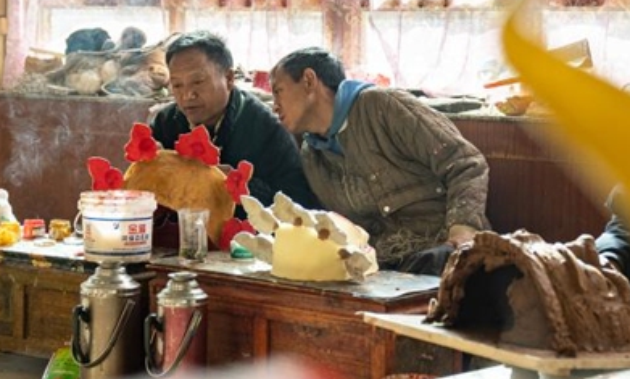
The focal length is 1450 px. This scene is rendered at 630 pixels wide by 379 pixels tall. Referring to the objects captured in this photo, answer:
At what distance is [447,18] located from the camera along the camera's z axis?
647cm

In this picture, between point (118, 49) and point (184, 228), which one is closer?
point (184, 228)

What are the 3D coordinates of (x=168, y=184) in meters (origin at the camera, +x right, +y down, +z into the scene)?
(-0.50, -0.02, 4.96)

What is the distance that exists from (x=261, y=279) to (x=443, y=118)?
132 cm

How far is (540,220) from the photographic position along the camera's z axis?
5617 millimetres

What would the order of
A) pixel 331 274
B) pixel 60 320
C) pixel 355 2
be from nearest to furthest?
pixel 331 274 → pixel 60 320 → pixel 355 2

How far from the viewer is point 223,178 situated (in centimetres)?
500

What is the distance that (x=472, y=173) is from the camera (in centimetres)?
518

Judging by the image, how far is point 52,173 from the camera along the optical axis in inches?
296

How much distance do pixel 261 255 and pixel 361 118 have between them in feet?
3.01

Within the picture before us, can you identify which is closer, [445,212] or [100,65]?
[445,212]

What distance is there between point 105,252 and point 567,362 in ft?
8.21

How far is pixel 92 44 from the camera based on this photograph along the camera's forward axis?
24.7 ft

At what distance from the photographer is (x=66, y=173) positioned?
7423mm

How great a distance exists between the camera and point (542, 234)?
18.4ft

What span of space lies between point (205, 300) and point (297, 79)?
3.83ft

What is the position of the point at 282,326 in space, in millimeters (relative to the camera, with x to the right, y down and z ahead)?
(-97, 412, 4338)

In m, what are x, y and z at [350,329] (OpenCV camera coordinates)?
(0.10, 0.40, 4.13)

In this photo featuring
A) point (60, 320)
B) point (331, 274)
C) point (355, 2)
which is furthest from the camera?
point (355, 2)

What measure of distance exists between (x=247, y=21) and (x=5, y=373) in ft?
7.78

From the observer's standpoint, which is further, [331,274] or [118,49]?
[118,49]

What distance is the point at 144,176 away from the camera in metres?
5.00

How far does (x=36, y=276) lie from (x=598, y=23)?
2.50 metres
